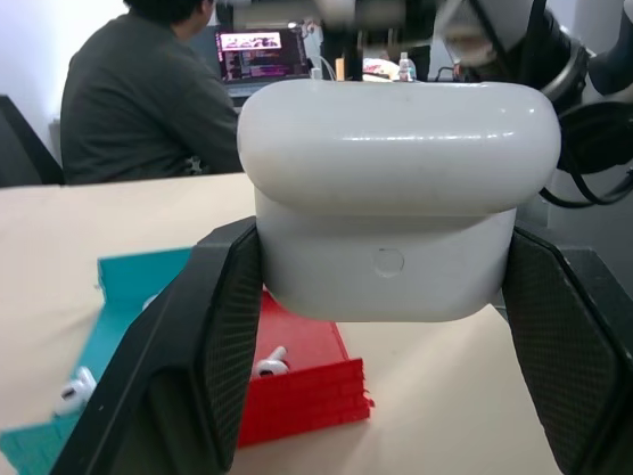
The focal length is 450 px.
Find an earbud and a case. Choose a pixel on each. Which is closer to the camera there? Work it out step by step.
Earbud: pixel (77, 387), depth ~ 22.6 cm
Case: pixel (386, 203), depth ~ 7.6 cm
Comparison: 7.6 < 22.6
Closer to the camera: case
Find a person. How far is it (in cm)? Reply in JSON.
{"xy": [159, 78], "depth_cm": 85.9}
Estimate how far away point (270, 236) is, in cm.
9.0
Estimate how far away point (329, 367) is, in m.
0.194
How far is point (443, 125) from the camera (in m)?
0.074
